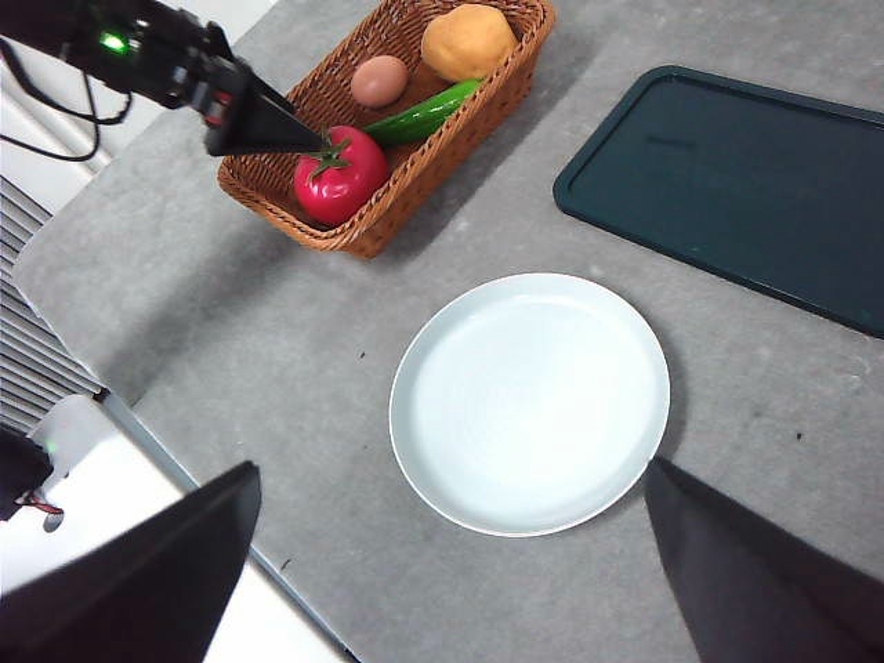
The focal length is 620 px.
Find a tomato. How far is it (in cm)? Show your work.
Location: (336, 178)
Endpoints: (304, 207), (371, 139)
Size in pixels = sqrt((371 - 304)^2 + (207 - 139)^2) = 95 px
True size: about 7.6 cm
Depth = focal length * true size / size in pixels = 620 * 7.6 / 95 = 49.6 cm
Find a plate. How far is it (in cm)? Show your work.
Location: (529, 399)
Endpoints: (390, 405), (667, 405)
Size in pixels = 667 - 390 = 277 px
True size: about 18.4 cm
Depth = focal length * true size / size in pixels = 620 * 18.4 / 277 = 41.2 cm
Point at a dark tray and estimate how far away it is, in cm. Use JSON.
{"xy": [750, 183], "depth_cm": 44.2}
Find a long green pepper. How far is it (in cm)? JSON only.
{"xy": [416, 123], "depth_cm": 54.7}
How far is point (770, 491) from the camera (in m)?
0.34
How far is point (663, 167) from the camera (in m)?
0.47
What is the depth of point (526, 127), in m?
0.55
